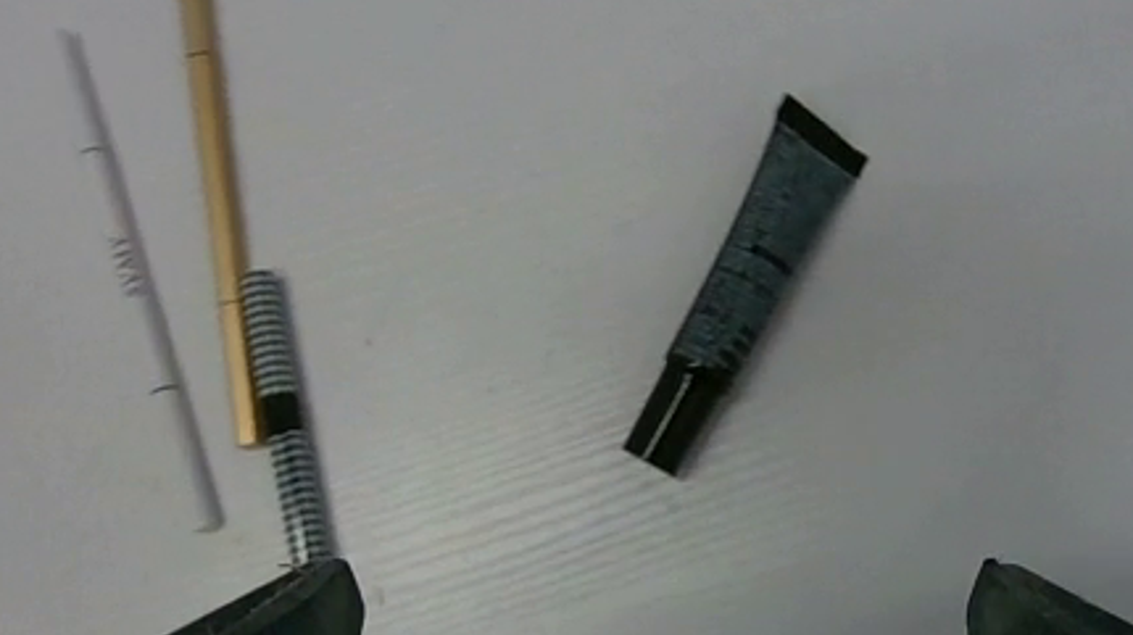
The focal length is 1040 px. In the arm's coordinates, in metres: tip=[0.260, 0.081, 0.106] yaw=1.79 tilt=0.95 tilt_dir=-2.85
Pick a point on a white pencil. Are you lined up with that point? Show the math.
White pencil: at (130, 262)
Going straight down, the gripper lands at: (715, 566)
Error right in the image ~ -0.161 m
Error up in the image ~ 0.084 m
Image right, in the arm's axes = (cos(yaw), sin(yaw)) = (cos(1.79), sin(1.79)) = (-0.217, 0.976)
Image up, in the arm's axes = (-sin(yaw), cos(yaw)) = (-0.976, -0.217)
Move = error right * image right + error up * image up = -0.161 * (-0.217, 0.976) + 0.084 * (-0.976, -0.217) = (-0.047, -0.175) m
Goal = tip + move = (0.260, 0.081) + (-0.047, -0.175) = (0.213, -0.094) m
Length of the move = sqrt((-0.047)**2 + (-0.175)**2) = 0.181 m
Lined up (within 0.02 m)? 0.181 >= 0.02, so no
